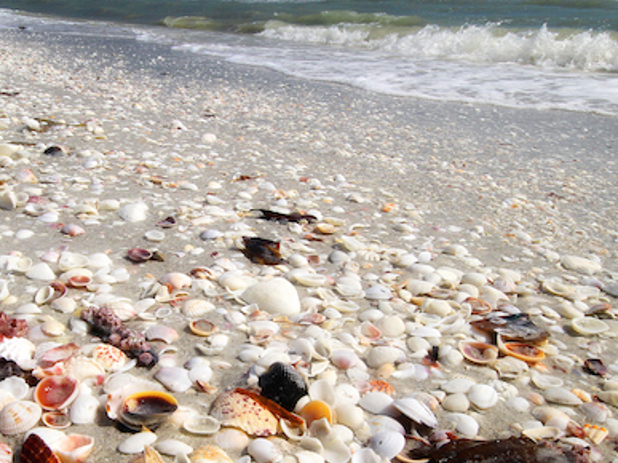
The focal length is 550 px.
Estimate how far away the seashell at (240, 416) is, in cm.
40.6
